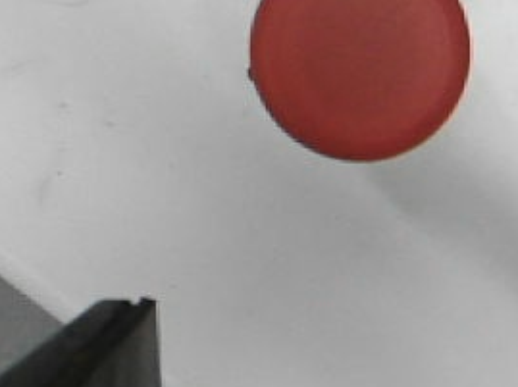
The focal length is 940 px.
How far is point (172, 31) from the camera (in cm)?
23.2
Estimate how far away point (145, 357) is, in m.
0.106
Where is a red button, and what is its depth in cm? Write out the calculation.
Pixel: (361, 33)
Endpoints: (251, 49), (468, 49)
Size in pixels = 468 - 251 = 217 px
Actual size: about 3.8 cm
Distance from the camera = focal length * actual size / size in pixels = 940 * 3.8 / 217 = 16.5 cm
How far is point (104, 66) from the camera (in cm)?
23.2
